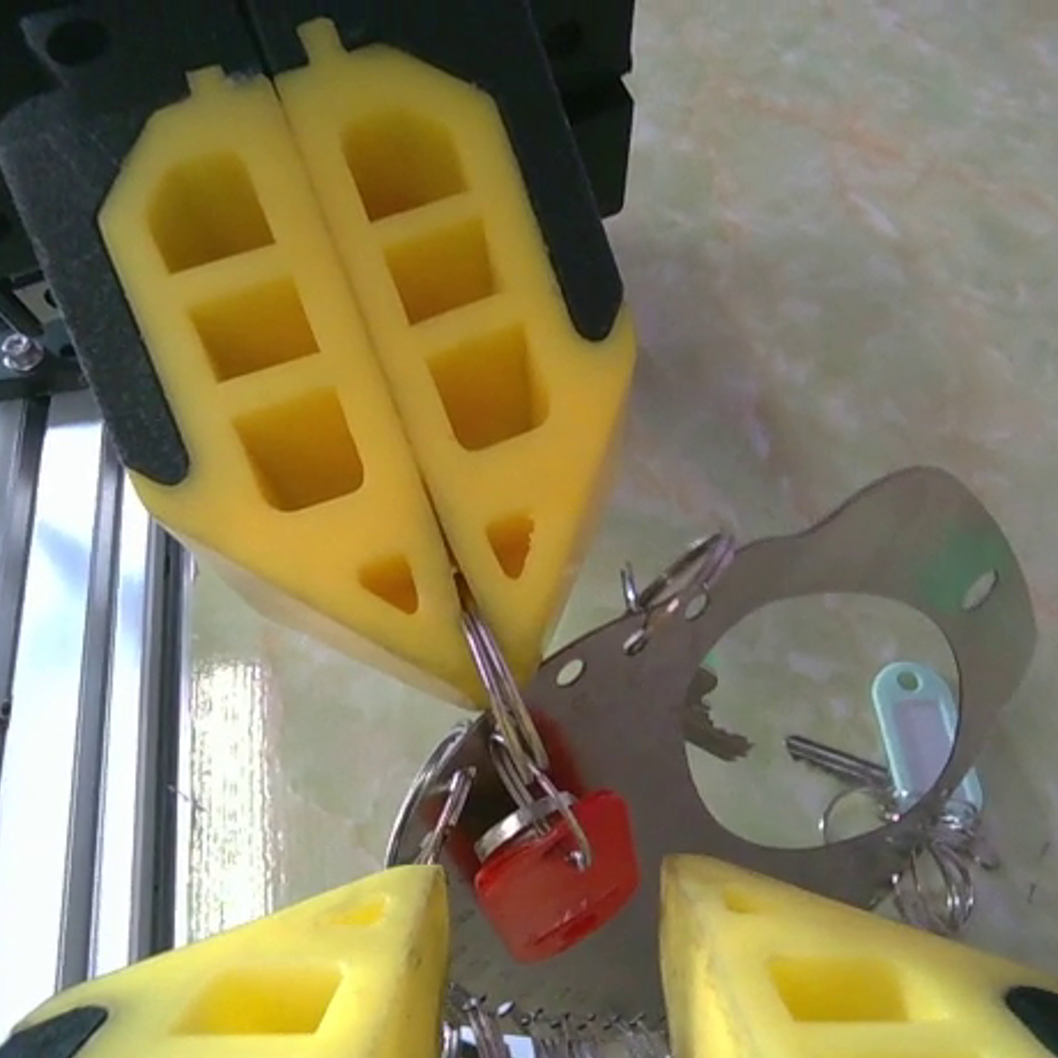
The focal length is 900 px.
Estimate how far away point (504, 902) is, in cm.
10.5
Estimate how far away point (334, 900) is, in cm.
8.2
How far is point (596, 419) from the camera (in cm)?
8.9
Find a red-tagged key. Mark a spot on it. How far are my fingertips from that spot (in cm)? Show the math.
Where the fingertips would meet: at (554, 904), depth ~ 9.3 cm
Red-tagged key: at (543, 902), depth ~ 10.8 cm
Ahead = object depth - fingertip depth = 10.8 - 9.3 = 1.5 cm
Right of the fingertips ~ -0.1 cm
Down from the fingertips ~ 0.6 cm
Straight-line distance = sqrt(ahead**2 + right**2 + down**2) = sqrt(1.5**2 + (-0.1)**2 + 0.6**2) = 1.6 cm
